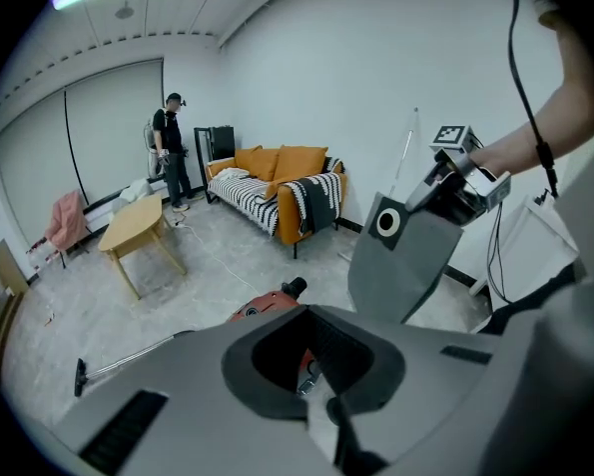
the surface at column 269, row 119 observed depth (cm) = 151
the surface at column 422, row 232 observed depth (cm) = 21
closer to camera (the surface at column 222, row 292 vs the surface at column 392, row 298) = surface at column 392, row 298
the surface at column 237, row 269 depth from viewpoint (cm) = 105
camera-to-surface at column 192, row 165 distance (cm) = 222
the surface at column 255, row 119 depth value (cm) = 167
